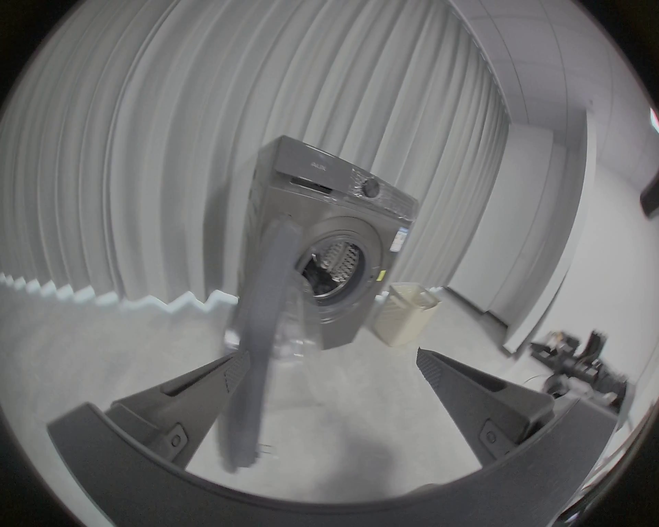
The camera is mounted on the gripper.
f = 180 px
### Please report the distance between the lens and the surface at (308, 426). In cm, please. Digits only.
52

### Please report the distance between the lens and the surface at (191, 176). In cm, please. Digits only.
58

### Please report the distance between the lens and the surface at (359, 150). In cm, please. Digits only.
90

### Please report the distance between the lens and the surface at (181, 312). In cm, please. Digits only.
76

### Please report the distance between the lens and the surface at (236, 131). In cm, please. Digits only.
62

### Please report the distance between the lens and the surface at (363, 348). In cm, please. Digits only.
99

